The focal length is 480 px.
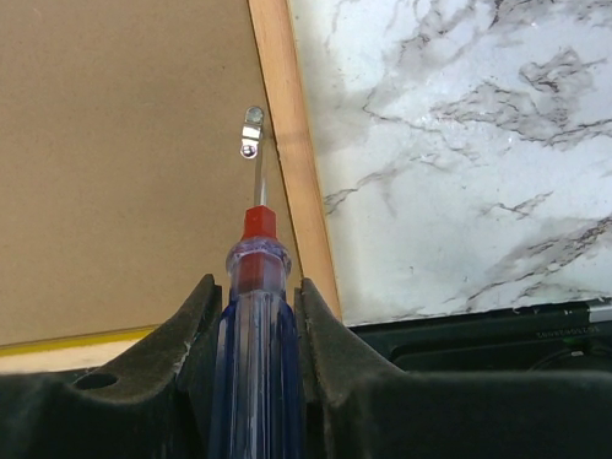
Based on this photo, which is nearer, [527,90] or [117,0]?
[117,0]

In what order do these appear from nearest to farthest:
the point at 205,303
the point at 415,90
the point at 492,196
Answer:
1. the point at 205,303
2. the point at 415,90
3. the point at 492,196

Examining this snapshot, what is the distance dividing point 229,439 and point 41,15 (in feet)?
0.631

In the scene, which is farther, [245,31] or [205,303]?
[245,31]

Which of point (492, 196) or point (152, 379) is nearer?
point (152, 379)

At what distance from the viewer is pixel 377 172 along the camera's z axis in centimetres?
23.7

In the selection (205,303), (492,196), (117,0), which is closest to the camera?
(205,303)

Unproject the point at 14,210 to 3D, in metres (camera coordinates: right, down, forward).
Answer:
(-0.147, -0.010, 0.235)

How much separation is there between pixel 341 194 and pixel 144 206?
0.321 feet

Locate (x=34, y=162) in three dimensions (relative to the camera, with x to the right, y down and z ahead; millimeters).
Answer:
(-131, -32, 225)

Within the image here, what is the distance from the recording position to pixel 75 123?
0.217 m

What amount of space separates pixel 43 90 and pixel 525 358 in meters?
0.285

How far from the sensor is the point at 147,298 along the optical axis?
10.07 inches

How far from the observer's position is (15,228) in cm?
23.9

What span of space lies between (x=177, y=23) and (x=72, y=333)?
6.98 inches

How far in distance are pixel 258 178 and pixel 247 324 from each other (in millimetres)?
112

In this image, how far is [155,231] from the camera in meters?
0.240

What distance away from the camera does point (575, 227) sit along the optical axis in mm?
248

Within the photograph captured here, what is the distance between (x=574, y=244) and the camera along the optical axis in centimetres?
25.2

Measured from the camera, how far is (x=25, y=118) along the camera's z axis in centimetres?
21.6

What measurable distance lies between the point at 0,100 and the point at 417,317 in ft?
0.777

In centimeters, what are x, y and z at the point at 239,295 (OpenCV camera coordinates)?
(-1.9, 1.8, 13.5)

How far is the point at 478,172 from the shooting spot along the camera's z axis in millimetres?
236
